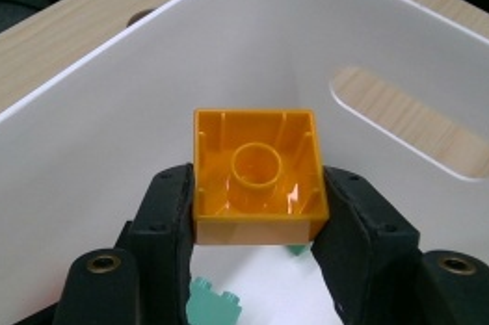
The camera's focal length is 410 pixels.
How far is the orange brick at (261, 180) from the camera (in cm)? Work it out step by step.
Real size ≈ 3.3 cm
Opposite edges: (261, 110), (261, 244)
Apparent size = 244 − 110 = 134 px
Depth = focal length × real size / apparent size = 410 × 3.3 / 134 = 10.1 cm
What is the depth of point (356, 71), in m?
0.339
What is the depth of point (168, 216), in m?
0.079
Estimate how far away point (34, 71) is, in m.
0.313
